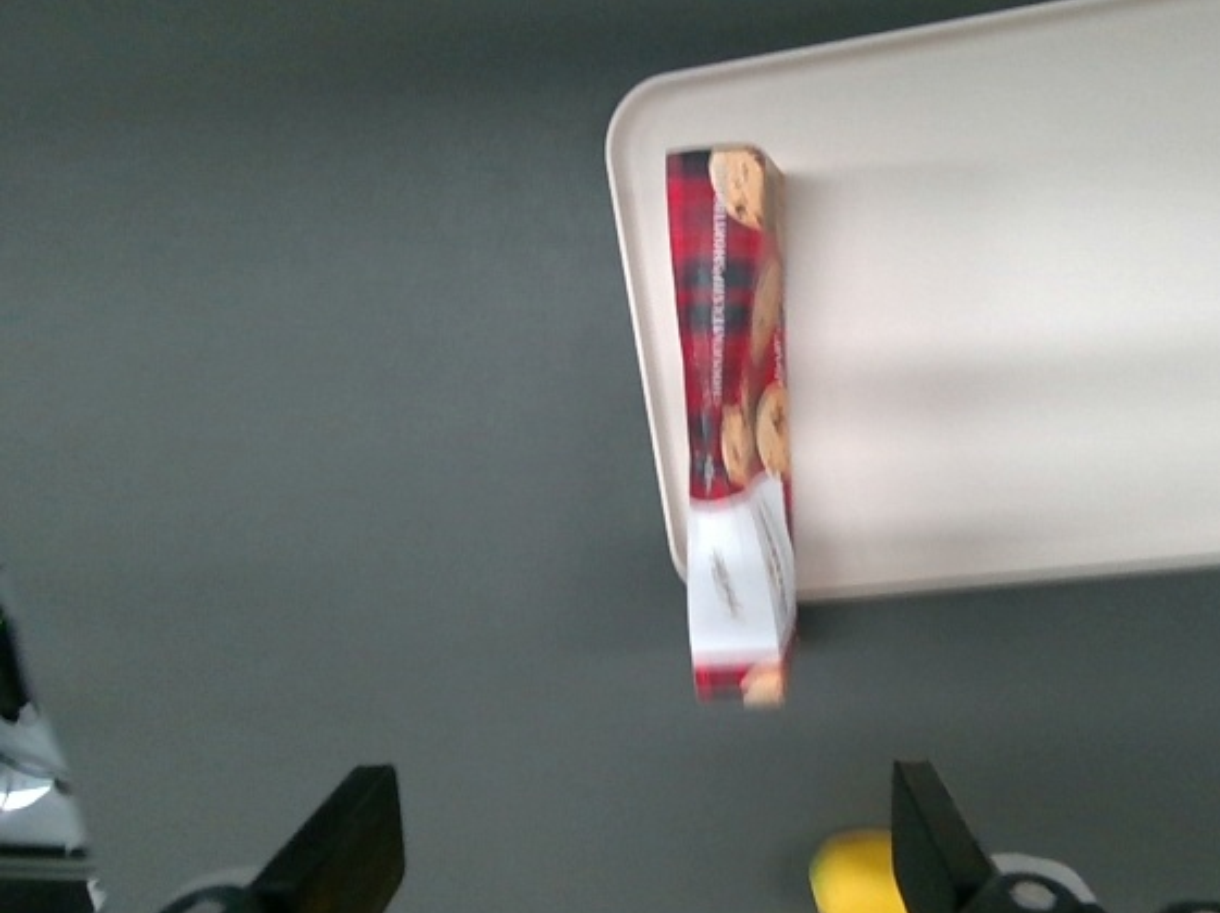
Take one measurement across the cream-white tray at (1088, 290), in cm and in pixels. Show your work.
Actual size ~ 24.9 cm
Edge pixels: (994, 13), (1044, 578)
Size in pixels = sqrt((1044 - 994)**2 + (578 - 13)**2) = 567 px
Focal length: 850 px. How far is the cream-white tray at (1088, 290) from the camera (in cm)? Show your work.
Depth = focal length * actual size / size in pixels = 850 * 24.9 / 567 = 37.3 cm
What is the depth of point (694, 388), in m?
0.321
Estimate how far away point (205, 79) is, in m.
0.388
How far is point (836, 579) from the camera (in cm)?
41.9
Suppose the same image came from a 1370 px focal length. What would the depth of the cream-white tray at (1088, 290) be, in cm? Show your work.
Depth = focal length * actual size / size in pixels = 1370 * 24.9 / 567 = 60.2 cm
